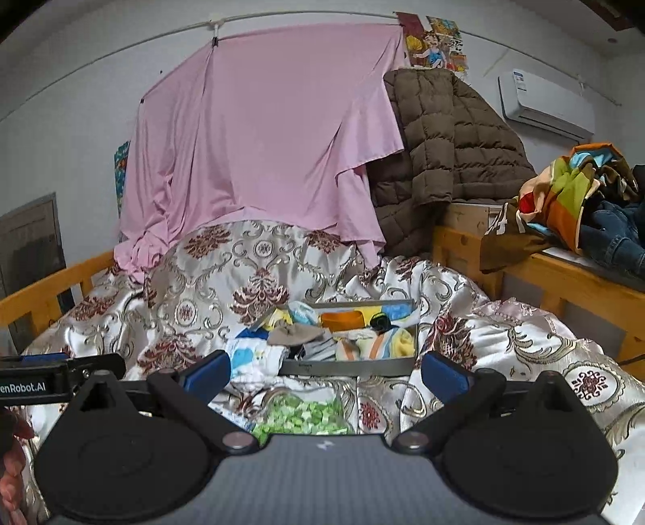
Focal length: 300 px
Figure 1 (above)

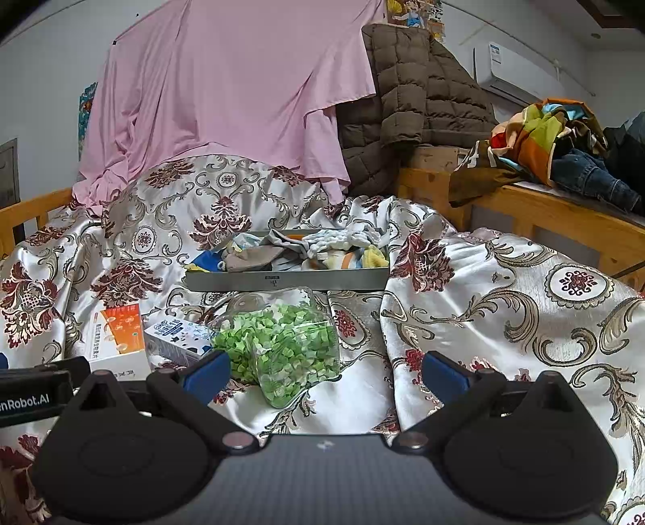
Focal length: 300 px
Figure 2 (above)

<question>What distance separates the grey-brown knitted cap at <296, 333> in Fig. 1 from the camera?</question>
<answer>57.6 cm.</answer>
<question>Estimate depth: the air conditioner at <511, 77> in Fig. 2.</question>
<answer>116.0 cm.</answer>
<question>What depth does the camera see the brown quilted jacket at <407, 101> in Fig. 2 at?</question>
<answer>71.2 cm.</answer>
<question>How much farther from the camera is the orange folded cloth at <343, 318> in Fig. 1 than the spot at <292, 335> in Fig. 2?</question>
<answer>33.9 cm.</answer>
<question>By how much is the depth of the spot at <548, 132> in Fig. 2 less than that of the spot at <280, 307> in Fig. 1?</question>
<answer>40.1 cm.</answer>
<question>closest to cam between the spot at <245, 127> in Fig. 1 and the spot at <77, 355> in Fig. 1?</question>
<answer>The spot at <77, 355> in Fig. 1.</answer>
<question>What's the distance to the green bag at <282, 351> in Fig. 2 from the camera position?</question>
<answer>29.4 cm.</answer>
